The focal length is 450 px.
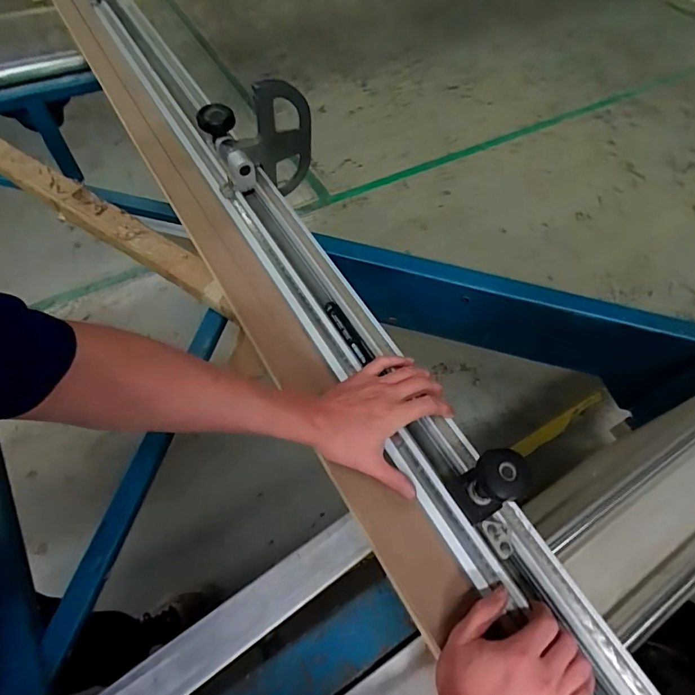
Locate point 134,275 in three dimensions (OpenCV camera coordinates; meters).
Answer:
(-0.873, -0.297, 1.831)

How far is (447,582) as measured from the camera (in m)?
0.453

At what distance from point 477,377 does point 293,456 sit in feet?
2.480

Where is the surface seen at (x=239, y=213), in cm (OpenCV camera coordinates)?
(-16.9, -21.1, 69.9)

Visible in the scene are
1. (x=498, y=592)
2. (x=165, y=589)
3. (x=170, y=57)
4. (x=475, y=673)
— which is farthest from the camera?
(x=165, y=589)

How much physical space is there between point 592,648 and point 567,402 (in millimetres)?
1286

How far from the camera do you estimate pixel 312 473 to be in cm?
137.4

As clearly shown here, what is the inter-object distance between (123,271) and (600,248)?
211.2cm

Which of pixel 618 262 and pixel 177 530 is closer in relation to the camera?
pixel 177 530

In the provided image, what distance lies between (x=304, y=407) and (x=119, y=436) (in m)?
1.197

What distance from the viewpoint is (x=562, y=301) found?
1.108 meters

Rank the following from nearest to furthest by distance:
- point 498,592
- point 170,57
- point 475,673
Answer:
point 475,673 → point 498,592 → point 170,57

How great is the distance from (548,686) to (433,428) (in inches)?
9.61

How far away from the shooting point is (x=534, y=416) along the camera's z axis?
5.285ft

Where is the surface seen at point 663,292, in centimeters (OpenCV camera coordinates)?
(136.4, -23.9, 192.2)

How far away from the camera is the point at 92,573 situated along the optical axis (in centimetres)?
50.4

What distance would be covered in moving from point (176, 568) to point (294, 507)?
0.355 metres

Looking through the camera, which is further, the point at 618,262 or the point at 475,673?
the point at 618,262

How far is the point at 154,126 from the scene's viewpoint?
0.853 m

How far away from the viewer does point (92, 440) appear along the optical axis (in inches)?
56.78

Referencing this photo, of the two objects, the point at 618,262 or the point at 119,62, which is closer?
the point at 119,62

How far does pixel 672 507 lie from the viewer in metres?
0.675

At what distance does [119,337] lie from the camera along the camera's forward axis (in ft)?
1.291
